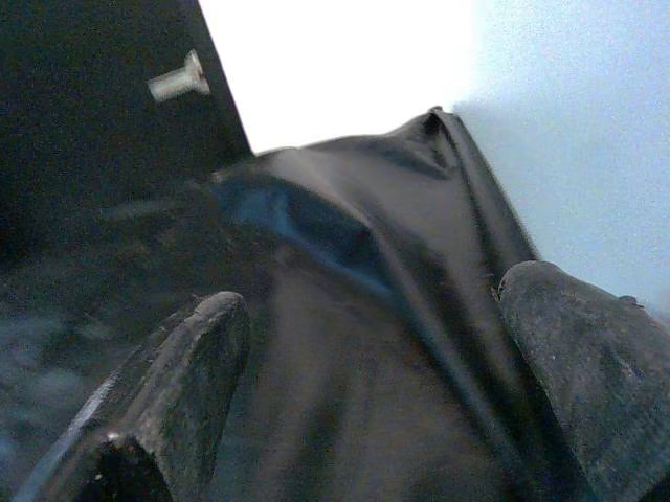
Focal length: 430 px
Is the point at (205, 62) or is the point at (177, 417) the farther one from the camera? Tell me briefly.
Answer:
That would be the point at (205, 62).
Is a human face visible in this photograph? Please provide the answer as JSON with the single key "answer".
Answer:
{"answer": "no"}
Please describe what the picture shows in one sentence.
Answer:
The picture shows two worn, dark gripper fingers in front of a creased, shiny black material, with a small pale object resembling a screw or bolt against a black surface at the upper left and a bright white area beside a pale blue surface behind.
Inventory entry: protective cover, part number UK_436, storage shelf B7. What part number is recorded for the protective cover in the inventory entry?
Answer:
The recorded part number is UK_436.
